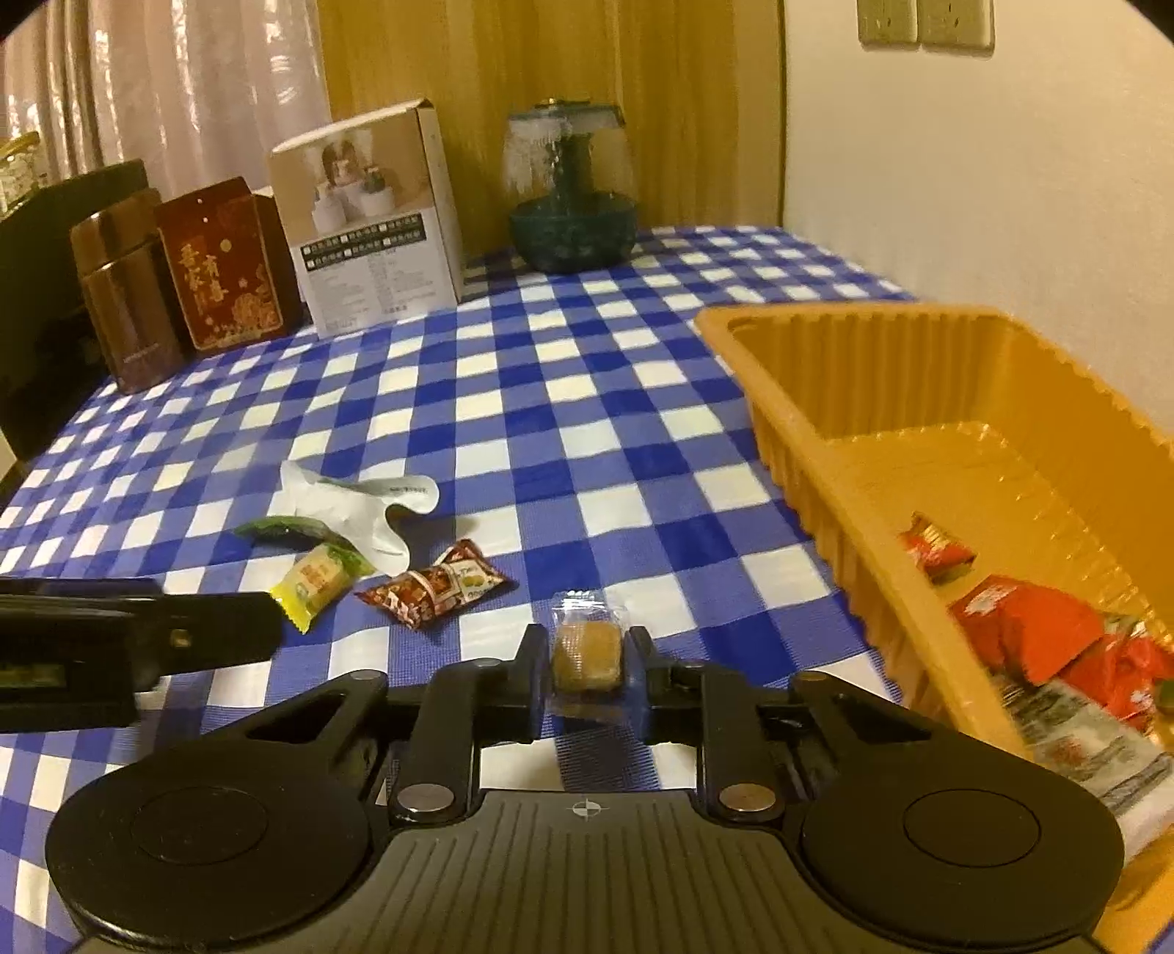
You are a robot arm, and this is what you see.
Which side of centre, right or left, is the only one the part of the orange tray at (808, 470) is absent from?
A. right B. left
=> B. left
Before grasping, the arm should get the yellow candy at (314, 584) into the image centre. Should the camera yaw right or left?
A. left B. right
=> A. left
